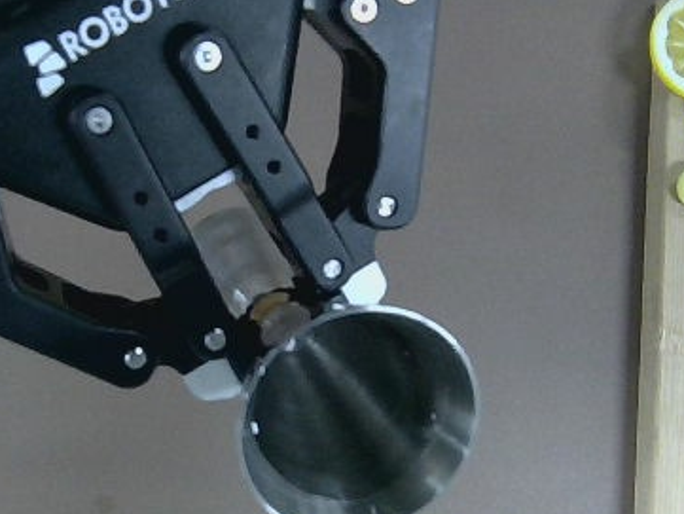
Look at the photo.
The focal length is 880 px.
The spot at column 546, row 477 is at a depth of 470 millimetres.
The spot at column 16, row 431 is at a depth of 412 millimetres.
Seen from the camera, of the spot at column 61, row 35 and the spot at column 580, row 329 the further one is the spot at column 580, row 329.
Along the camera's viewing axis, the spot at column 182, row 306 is 198 millimetres out.
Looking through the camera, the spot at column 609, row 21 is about 498 millimetres away.
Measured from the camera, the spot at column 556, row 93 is 488 millimetres away.
